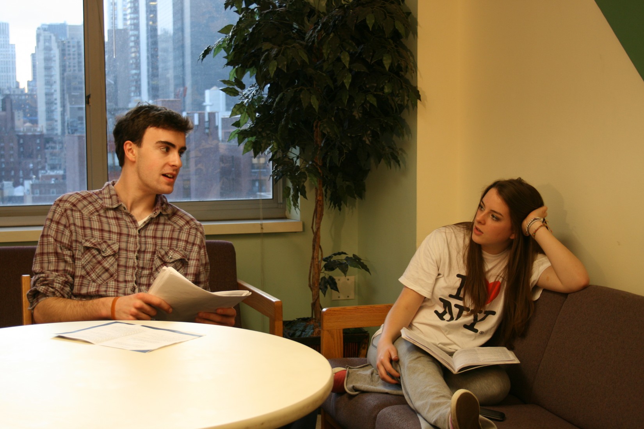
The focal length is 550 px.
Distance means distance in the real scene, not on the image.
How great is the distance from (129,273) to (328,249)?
1630 millimetres

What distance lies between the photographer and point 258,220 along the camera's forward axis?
3.23 metres

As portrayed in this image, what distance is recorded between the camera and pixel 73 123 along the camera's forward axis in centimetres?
292

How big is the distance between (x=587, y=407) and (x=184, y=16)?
2.70 meters

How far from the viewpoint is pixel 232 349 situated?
1.22m

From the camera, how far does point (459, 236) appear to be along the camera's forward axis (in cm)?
192

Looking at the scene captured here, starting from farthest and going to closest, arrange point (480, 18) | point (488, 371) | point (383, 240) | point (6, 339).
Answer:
point (383, 240), point (480, 18), point (488, 371), point (6, 339)

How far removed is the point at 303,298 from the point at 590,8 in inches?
83.0

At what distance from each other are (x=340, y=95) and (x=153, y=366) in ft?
5.49

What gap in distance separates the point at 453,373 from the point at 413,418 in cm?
21

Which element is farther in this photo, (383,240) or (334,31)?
(383,240)

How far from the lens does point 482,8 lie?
239 cm

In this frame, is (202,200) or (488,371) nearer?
(488,371)

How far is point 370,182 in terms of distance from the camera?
3.10 m

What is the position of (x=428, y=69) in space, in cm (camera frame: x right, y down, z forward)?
(49, -67, 253)

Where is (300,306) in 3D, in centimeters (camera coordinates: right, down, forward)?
(-13, 54, 324)

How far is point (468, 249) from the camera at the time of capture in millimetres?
1869

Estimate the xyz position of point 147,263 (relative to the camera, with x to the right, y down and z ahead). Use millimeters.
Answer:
(-581, 163, 1830)

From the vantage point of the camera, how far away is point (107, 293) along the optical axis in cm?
175

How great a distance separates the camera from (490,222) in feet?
5.90

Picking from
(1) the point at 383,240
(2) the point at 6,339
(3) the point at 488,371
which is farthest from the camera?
(1) the point at 383,240

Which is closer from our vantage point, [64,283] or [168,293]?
[168,293]

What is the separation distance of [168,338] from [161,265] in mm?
607
